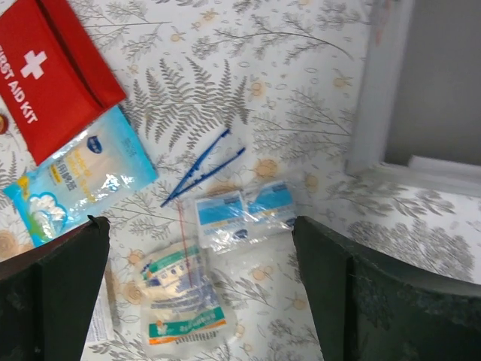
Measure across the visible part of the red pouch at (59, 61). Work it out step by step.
Actual span: about 12.7 cm
Edge pixels: (3, 97), (91, 42)
Span in the image = sqrt((91 - 3)^2 + (97 - 42)^2) = 104 px
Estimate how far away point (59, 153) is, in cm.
37.8
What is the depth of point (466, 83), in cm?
27.9
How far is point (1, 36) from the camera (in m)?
0.389
